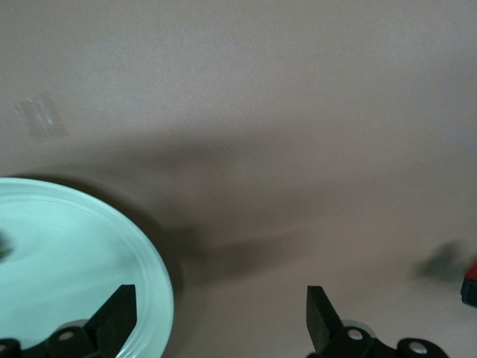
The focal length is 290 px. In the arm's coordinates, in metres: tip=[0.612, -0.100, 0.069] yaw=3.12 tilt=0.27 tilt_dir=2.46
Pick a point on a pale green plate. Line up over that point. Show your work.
Pale green plate: pixel (70, 247)
Going straight down, the gripper lands at: (207, 234)
Gap right in the picture ≈ -0.101 m
Gap up in the picture ≈ 0.005 m (measured in the arm's xy plane; from this camera angle, the point appears below the landing spot)
Picture right, in the arm's axes = (cos(yaw), sin(yaw)) = (cos(3.12), sin(3.12)) = (-1.000, 0.022)
Picture up, in the arm's axes = (-sin(yaw), cos(yaw)) = (-0.022, -1.000)
Move = gap right * picture right + gap up * picture up = -0.101 * (-1.000, 0.022) + 0.005 * (-0.022, -1.000) = (0.101, -0.007) m
New position = tip + move = (0.612, -0.100) + (0.101, -0.007) = (0.713, -0.107) m
Distance to move = sqrt(0.101^2 + (-0.007)^2) = 0.101 m
Lined up already (within 0.02 m)? 0.101 >= 0.02, so no
